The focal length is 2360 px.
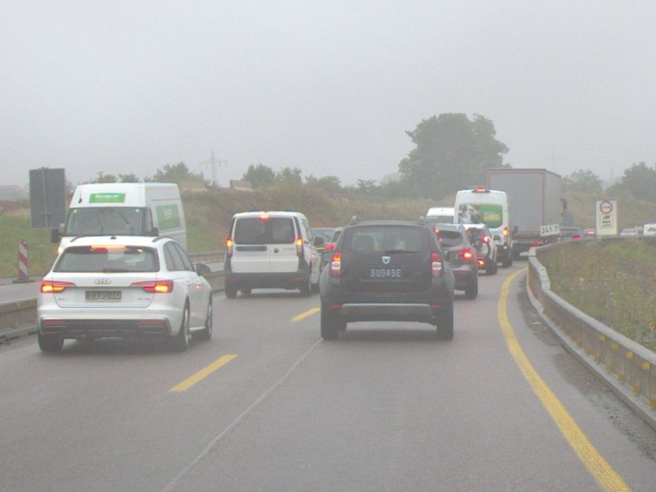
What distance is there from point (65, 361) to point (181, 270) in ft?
5.74

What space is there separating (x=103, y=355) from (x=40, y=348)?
77 cm

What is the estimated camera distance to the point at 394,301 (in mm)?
30887

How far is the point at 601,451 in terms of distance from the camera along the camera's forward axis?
16034mm

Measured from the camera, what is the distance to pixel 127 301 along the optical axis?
90.7ft

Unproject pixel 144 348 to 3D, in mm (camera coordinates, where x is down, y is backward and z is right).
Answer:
(1186, -27701, -2141)

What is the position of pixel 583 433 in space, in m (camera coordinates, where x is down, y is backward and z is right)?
(1.39, -17.51, 1.90)

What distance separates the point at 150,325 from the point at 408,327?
475 centimetres

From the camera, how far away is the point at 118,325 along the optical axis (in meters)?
27.7

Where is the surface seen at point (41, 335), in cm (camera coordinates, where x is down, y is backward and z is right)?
(122, -3272, -395)

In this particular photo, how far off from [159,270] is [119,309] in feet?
2.14

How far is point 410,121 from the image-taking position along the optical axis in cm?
3103

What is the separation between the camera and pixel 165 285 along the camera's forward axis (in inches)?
1092

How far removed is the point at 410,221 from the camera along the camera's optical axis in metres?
31.0

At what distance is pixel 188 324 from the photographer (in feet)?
91.3

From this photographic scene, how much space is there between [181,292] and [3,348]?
84.2 inches

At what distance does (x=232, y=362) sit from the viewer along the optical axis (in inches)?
1039
